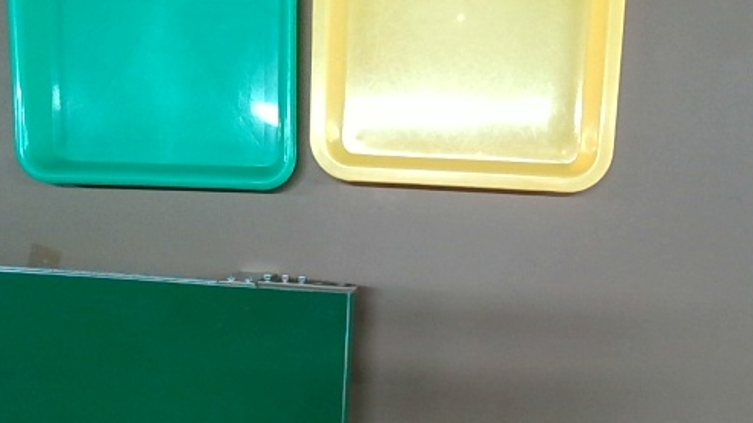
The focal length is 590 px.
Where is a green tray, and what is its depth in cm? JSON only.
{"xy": [153, 5], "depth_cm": 53.0}
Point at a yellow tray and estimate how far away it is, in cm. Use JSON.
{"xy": [469, 12], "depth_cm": 52.4}
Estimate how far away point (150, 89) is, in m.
0.538
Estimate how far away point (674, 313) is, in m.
0.552
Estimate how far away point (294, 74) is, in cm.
52.0
